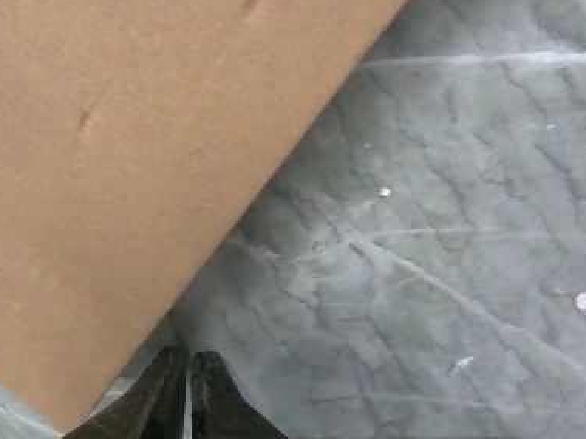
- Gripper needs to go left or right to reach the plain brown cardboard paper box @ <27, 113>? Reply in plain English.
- My answer: left.
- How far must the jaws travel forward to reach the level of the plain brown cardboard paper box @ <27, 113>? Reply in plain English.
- That'd be 1.0 centimetres.
